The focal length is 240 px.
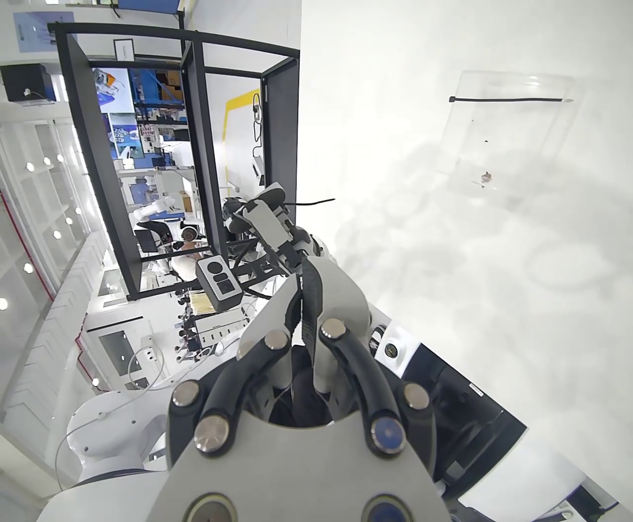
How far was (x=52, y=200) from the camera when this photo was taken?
395.3 centimetres

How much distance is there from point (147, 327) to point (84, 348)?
101.4 cm

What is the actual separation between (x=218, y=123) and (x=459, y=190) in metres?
3.70

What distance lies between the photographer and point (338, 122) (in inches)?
16.36

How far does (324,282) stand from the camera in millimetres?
99

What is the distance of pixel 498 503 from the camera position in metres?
0.54

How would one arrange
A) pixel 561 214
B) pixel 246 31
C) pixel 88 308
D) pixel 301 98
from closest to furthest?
1. pixel 561 214
2. pixel 301 98
3. pixel 246 31
4. pixel 88 308

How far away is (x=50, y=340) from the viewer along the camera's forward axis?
3.29 metres

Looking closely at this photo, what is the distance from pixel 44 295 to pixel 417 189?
5626mm

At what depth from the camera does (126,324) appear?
4186mm

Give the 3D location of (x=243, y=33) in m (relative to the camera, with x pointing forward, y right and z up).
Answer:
(1.866, -0.550, 1.951)

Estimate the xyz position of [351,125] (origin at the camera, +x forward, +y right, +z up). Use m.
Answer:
(0.392, 0.073, 0.231)

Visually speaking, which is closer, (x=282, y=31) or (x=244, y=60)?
(x=282, y=31)

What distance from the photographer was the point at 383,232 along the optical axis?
0.39 meters

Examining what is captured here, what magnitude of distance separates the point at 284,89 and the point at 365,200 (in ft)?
2.13

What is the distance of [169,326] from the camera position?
4338mm

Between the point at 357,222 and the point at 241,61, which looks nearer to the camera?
the point at 357,222

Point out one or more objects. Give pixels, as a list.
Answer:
- zip tie (508, 100)
- thin dark strand (317, 202)
- clear sheet (524, 147)
